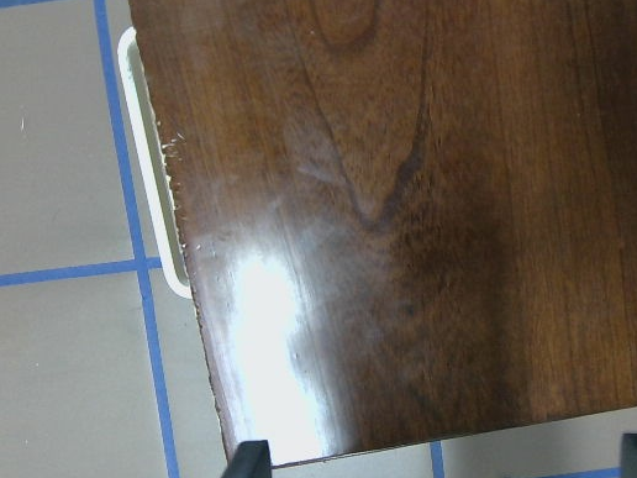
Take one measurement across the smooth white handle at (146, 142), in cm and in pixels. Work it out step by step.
True size ≈ 17.7 cm
Opposite edges: (123, 34), (180, 296)
Apparent size = √((180 − 123)² + (296 − 34)²) = 268 px
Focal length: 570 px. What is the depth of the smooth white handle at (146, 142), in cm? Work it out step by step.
Depth = focal length × true size ÷ apparent size = 570 × 17.7 ÷ 268 = 37.6 cm
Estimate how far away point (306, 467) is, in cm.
52.5
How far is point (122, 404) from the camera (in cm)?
52.3
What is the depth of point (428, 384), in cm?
30.0
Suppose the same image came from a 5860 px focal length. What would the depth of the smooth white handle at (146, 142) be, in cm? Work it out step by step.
Depth = focal length × true size ÷ apparent size = 5860 × 17.7 ÷ 268 = 387.0 cm
